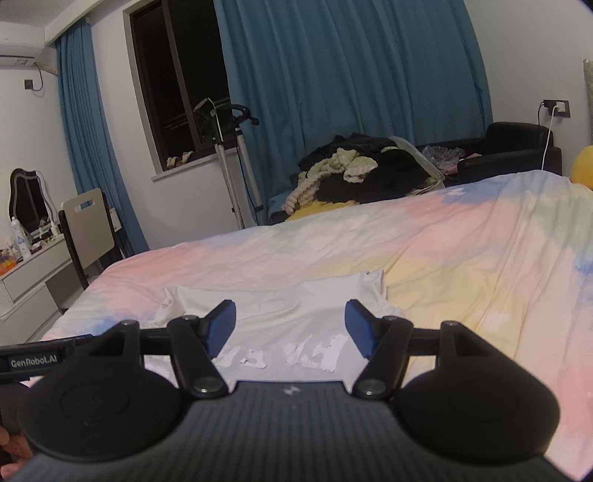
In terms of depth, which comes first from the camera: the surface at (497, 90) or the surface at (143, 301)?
the surface at (143, 301)

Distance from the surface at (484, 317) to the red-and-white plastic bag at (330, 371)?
red-and-white plastic bag not visible

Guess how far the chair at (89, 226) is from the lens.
112 cm

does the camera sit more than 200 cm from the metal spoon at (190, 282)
can't see any metal spoon

